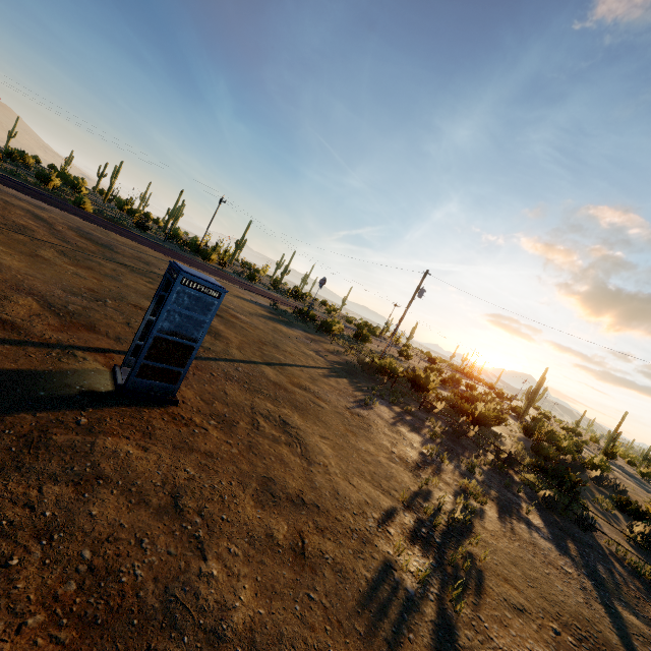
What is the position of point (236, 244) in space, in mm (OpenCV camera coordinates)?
(-16543, -15030, 60500)

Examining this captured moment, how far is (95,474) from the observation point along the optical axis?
432 centimetres

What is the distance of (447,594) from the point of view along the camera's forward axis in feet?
18.0

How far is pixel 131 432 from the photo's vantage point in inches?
215

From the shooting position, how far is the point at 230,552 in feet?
13.9

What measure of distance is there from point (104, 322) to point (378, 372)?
16799 millimetres

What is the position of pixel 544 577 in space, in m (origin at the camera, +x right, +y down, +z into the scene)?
(5.20, 5.97, 7.72)

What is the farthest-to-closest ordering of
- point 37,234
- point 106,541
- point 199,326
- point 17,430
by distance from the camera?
point 37,234
point 199,326
point 17,430
point 106,541

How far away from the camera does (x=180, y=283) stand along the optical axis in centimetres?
620

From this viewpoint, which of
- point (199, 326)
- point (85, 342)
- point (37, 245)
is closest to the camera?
point (199, 326)

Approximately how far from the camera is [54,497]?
3.77m

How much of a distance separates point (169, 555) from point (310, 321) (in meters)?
28.8

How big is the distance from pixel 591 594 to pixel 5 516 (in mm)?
11859

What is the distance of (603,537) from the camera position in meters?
13.1

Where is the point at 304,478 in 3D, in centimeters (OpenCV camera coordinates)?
(-43, 315, 670)

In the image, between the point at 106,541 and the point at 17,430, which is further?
the point at 17,430

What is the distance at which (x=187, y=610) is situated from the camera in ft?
11.0

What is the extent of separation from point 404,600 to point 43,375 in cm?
704

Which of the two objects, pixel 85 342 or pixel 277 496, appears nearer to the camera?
pixel 277 496

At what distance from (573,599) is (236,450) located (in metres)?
8.32

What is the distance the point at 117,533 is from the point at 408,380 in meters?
22.9

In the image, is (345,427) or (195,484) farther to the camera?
(345,427)

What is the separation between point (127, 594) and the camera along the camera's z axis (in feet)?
10.6
